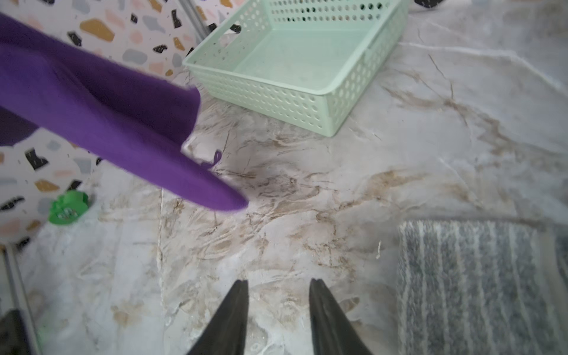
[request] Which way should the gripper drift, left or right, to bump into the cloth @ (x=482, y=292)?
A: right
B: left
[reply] A
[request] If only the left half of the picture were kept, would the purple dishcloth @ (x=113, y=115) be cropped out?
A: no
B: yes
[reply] A
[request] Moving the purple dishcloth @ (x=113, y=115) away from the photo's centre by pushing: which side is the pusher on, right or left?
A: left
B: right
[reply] B
